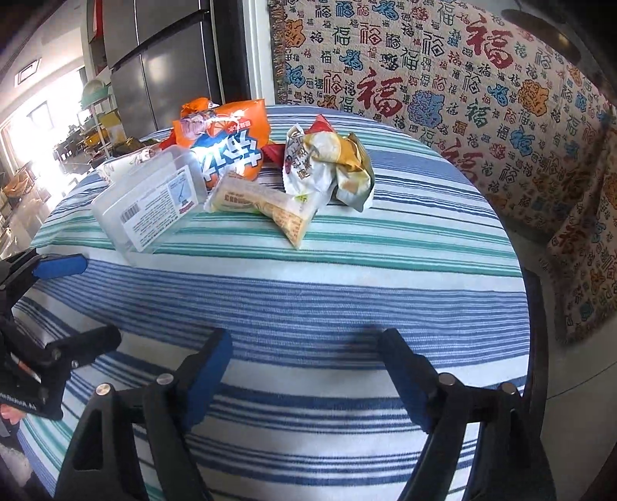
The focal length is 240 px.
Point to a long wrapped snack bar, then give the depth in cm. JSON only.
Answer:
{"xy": [265, 208], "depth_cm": 14.9}

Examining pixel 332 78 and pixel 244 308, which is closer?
pixel 244 308

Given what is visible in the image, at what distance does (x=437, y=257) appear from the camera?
0.155 meters

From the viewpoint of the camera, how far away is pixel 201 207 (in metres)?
0.178

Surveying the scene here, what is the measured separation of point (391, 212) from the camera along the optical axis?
185 millimetres

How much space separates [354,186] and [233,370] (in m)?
0.147

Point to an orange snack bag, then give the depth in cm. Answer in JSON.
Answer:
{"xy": [227, 142], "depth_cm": 18.1}

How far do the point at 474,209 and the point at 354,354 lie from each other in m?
0.203

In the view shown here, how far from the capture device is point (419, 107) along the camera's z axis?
428 mm

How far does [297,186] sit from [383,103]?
1.572ft

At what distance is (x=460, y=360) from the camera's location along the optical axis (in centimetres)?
10.7

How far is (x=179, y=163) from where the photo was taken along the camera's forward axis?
0.130m

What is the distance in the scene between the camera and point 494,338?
113 millimetres

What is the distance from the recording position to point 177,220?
0.161 meters

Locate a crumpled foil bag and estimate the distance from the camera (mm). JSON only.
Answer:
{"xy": [331, 165], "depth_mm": 171}

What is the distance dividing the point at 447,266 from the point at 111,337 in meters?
0.230

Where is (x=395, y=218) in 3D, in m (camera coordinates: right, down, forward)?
(0.073, -0.039, 0.180)

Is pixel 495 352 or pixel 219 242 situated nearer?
pixel 495 352

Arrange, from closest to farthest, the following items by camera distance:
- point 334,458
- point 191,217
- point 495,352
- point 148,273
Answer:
point 334,458 → point 495,352 → point 148,273 → point 191,217

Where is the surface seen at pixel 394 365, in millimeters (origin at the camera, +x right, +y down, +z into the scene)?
(38, 42, 89)
